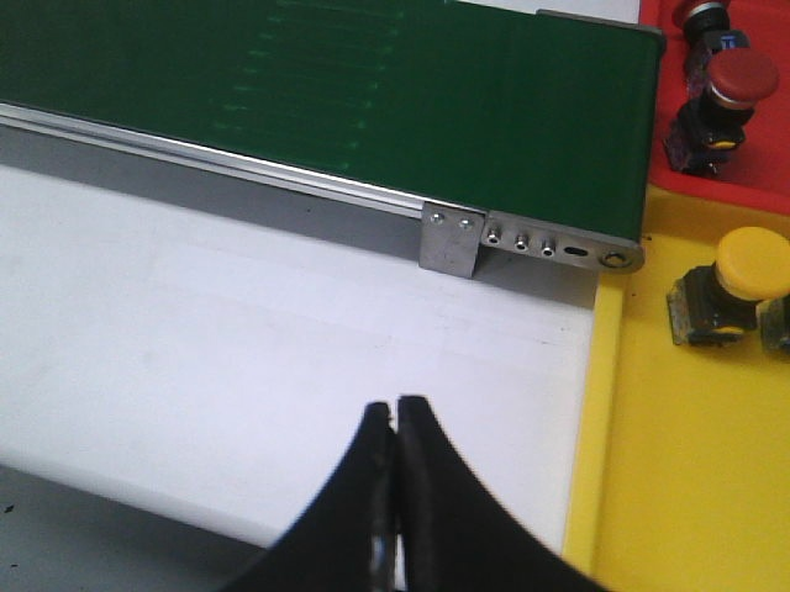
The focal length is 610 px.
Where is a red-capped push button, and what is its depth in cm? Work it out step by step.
Pixel: (744, 77)
Edges: (709, 76), (778, 76)
Span in the image = 778 - 709 = 69 px
Real span ≈ 3.7 cm
Depth = focal length * real span / span in the image = 610 * 3.7 / 69 = 32.7 cm
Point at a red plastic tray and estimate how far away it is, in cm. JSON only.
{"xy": [753, 181], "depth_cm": 40.0}
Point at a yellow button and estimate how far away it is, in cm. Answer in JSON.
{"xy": [753, 255], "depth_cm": 28.7}
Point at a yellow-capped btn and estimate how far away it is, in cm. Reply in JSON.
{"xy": [714, 301], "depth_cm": 31.3}
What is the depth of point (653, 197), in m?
0.365
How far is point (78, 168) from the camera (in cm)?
41.6
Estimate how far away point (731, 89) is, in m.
0.339
